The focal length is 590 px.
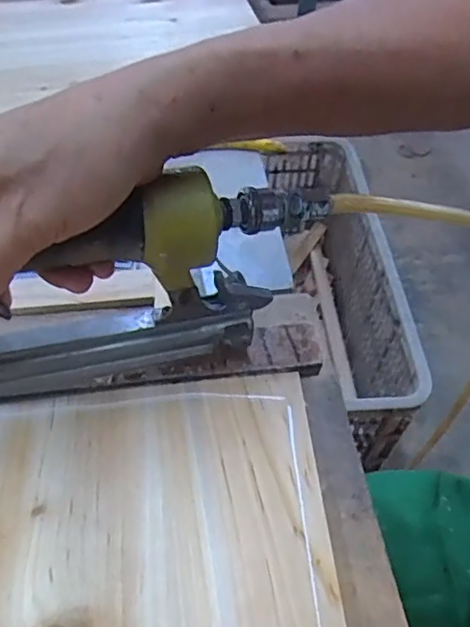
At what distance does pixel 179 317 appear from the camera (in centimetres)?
34.7

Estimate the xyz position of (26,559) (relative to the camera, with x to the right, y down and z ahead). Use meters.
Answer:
(-0.109, 0.128, 0.309)

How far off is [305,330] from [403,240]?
1.227 metres

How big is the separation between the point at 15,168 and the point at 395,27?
0.569ft

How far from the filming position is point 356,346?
3.658 ft

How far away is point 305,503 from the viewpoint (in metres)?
0.335

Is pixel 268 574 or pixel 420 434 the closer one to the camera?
pixel 268 574

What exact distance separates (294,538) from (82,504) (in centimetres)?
11.8

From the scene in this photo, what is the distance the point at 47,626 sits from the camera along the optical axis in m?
0.291

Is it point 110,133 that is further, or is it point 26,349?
point 26,349

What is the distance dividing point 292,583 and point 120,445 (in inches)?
4.87

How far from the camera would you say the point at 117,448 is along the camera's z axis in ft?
1.151

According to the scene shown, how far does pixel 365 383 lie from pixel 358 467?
73.0 centimetres

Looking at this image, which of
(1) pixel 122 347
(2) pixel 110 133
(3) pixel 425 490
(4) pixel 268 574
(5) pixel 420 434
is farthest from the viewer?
(5) pixel 420 434

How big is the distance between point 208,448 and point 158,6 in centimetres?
51.2

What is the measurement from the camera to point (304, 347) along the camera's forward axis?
1.288 ft

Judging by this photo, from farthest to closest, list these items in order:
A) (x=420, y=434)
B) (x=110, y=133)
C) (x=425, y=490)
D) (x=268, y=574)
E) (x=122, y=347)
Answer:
(x=420, y=434) → (x=425, y=490) → (x=122, y=347) → (x=268, y=574) → (x=110, y=133)

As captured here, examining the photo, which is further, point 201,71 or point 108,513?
point 108,513

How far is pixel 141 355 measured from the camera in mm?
354

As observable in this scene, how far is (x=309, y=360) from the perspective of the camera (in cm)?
38.6

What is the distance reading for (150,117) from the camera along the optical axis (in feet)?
0.761

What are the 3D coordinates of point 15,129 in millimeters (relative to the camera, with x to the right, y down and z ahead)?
(-85, -72, 228)

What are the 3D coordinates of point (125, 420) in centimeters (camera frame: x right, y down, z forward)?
(-6.7, 6.5, 36.2)
